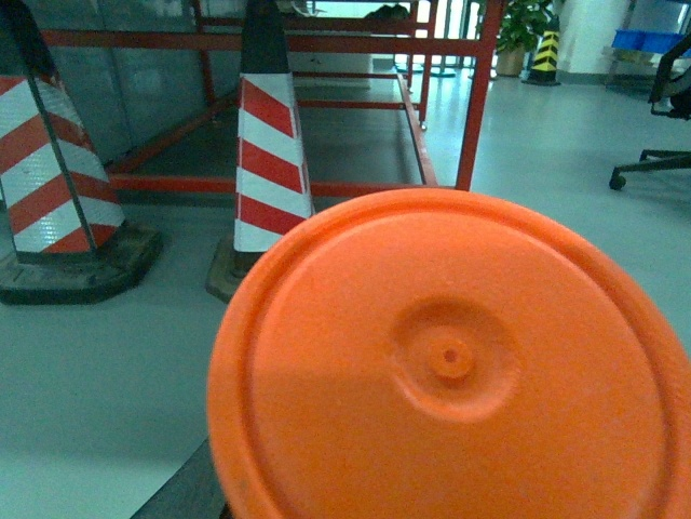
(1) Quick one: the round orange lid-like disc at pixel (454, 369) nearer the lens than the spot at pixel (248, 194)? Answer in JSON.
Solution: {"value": true}
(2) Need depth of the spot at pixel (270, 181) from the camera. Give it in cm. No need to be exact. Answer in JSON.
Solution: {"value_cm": 104}
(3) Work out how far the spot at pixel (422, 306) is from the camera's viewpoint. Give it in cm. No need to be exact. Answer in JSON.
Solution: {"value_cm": 8}
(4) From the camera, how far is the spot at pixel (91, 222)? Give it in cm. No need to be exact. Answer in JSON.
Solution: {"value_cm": 107}
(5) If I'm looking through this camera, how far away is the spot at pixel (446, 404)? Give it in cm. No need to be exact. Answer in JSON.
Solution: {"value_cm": 8}
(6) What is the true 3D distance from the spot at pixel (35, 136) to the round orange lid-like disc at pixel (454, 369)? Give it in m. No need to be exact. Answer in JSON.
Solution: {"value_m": 1.17}
